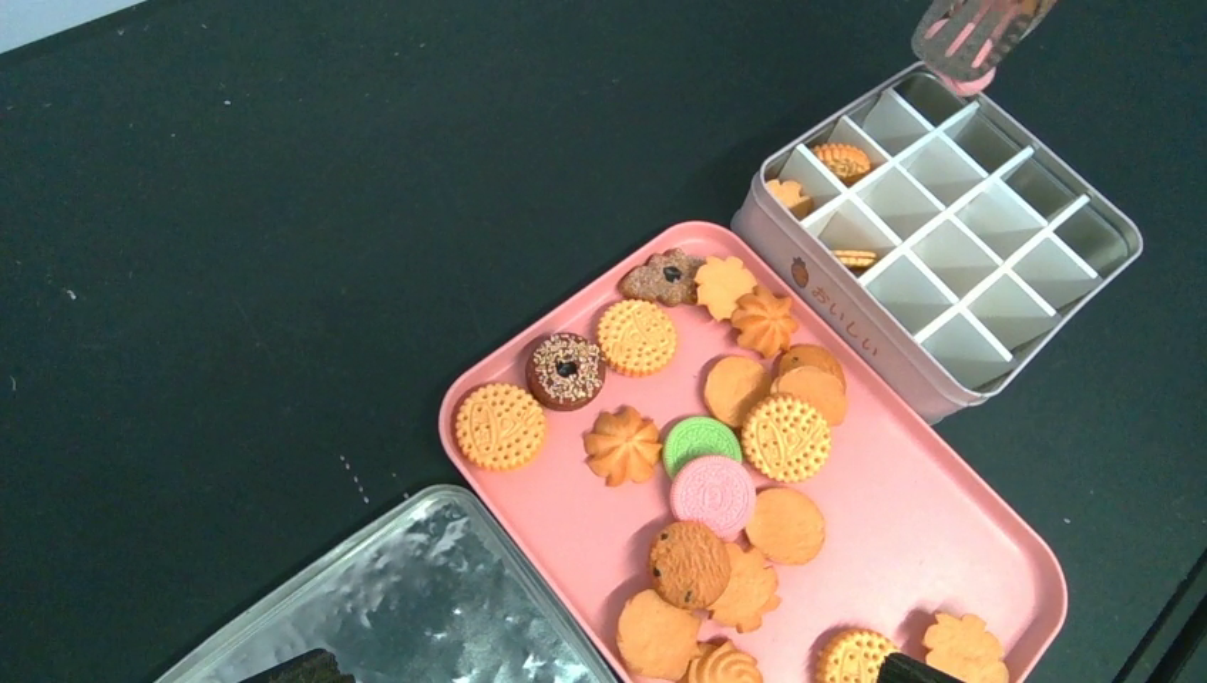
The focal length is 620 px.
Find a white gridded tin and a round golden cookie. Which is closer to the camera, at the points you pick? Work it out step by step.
White gridded tin: at (999, 241), depth ≈ 38.3 cm
Round golden cookie: at (500, 416), depth ≈ 33.2 cm
Compare the depths: 33.2 < 38.3
Closer: round golden cookie
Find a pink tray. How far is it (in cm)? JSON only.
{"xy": [933, 548], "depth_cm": 33.9}
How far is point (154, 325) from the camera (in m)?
0.345
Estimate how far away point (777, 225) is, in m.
0.363
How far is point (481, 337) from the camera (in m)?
0.362
